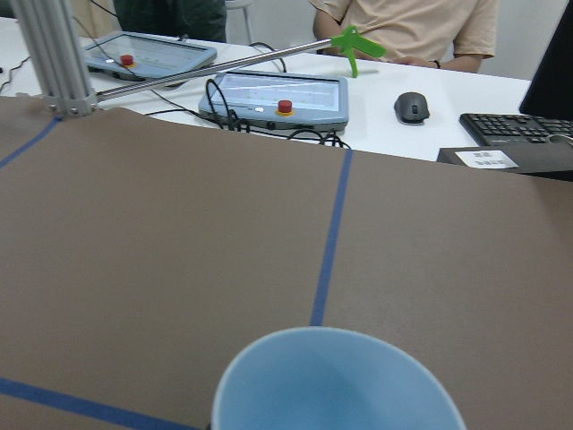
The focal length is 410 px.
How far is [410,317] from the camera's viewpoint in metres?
0.35

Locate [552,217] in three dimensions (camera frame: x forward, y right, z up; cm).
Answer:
(47.4, 30.6, -0.4)

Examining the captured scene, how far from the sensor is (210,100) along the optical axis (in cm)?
79.9

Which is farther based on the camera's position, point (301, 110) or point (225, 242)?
point (301, 110)

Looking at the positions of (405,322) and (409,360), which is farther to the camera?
(405,322)

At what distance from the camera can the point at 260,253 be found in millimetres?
401

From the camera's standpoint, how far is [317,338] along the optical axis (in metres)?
0.21

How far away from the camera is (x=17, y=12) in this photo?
0.50 meters

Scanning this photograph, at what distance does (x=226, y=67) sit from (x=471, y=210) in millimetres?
639

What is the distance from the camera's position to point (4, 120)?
57.6 cm

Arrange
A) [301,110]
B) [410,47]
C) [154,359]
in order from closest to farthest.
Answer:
[154,359] < [301,110] < [410,47]

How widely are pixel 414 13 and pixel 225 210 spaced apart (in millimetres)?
1028

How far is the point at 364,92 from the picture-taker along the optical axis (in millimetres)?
969

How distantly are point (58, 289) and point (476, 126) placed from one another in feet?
2.56

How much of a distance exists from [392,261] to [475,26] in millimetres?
1102

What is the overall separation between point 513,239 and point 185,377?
356 mm

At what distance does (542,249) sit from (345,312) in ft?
0.77

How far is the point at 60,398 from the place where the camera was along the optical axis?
0.28m

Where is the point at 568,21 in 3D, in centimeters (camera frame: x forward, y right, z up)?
(51.5, 35.5, 24.2)

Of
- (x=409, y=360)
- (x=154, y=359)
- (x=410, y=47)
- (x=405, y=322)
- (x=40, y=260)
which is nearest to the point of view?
(x=409, y=360)

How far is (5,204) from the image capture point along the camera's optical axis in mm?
436

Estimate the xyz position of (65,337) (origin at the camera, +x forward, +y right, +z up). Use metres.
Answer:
(0.318, -0.171, -0.096)
